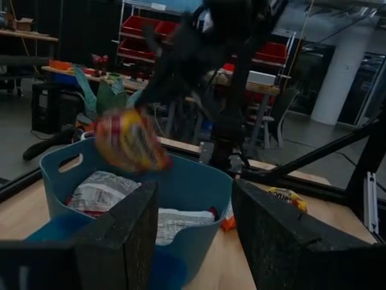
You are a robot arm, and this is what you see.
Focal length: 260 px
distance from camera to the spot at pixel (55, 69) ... 2.74 m.
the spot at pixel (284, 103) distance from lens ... 2.95 m.
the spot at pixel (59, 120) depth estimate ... 2.66 m.
